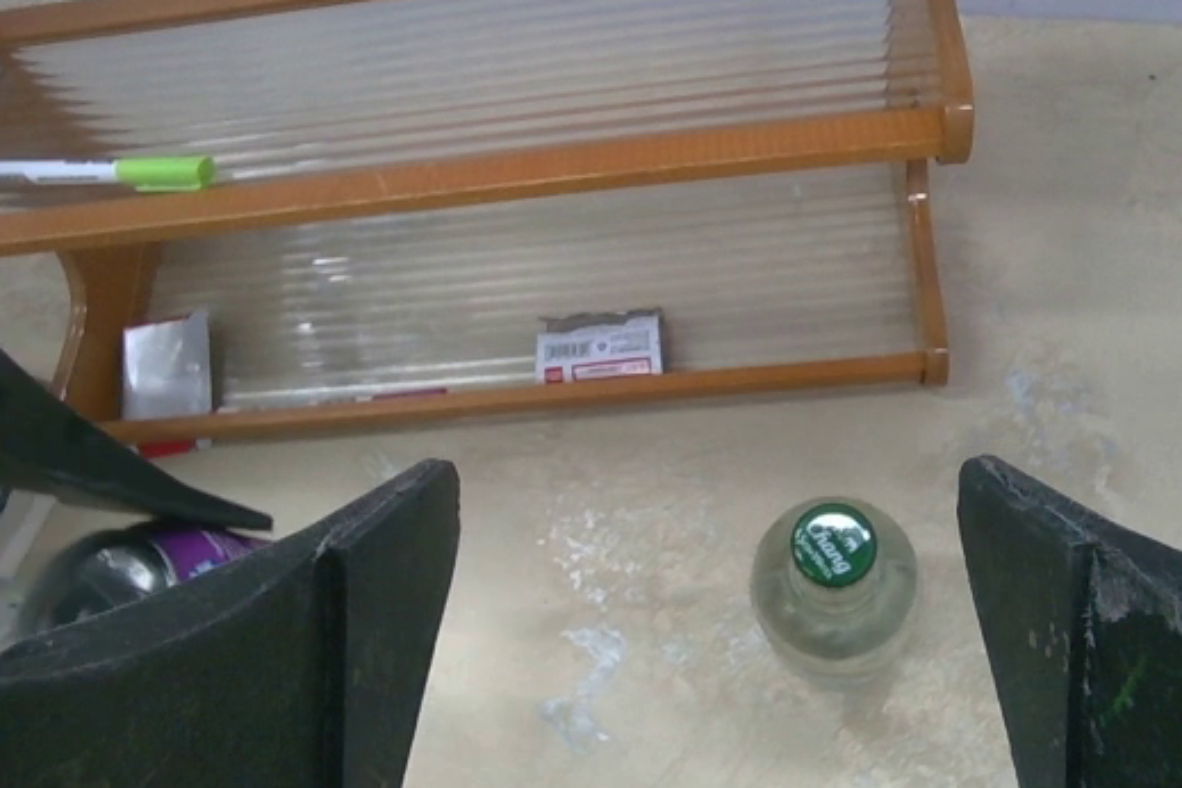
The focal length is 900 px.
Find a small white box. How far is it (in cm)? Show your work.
Pixel: (591, 345)
Edge pixels: (538, 351), (661, 341)
Apparent span = √((661 − 538)² + (351 − 341)²) = 123 px
Real span ≈ 6.8 cm
Distance from the camera = focal length × real span ÷ apparent span = 900 × 6.8 ÷ 123 = 49.8 cm
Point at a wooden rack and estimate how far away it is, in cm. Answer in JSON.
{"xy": [110, 242], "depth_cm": 38.3}
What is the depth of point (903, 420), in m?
0.469
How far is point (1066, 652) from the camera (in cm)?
10.4
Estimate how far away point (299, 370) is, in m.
0.528
